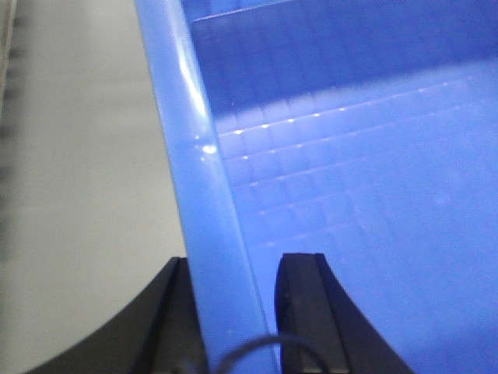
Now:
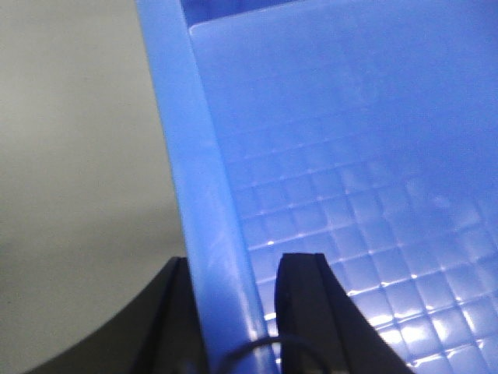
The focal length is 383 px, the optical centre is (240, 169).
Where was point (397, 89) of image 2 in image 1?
[399, 89]
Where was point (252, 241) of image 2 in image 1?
[251, 241]
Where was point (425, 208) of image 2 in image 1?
[427, 208]
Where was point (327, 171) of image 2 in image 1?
[328, 170]
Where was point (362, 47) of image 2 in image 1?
[363, 46]
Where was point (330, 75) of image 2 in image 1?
[331, 74]
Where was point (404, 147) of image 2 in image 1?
[406, 147]
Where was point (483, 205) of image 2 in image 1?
[486, 205]
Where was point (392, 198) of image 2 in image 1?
[394, 198]
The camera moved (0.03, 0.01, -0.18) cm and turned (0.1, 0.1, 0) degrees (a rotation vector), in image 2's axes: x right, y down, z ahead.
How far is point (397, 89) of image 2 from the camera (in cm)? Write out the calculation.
Same point in image 1: (399, 89)
Lens distortion: small
With the camera's turn undone = (399, 89) rotated by (-0.1, -0.1, 0) degrees = (398, 90)
Parallax in x = 398 - 397 = 1 px, too small to triangulate
Estimated depth: about 29.4 cm
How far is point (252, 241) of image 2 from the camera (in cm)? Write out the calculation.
Same point in image 1: (251, 241)
Lens distortion: small
With the camera's turn undone = (251, 241) rotated by (-0.1, -0.1, 0) degrees = (250, 242)
Parallax in x = 250 - 252 = -2 px, too small to triangulate
Estimated depth: about 25.7 cm
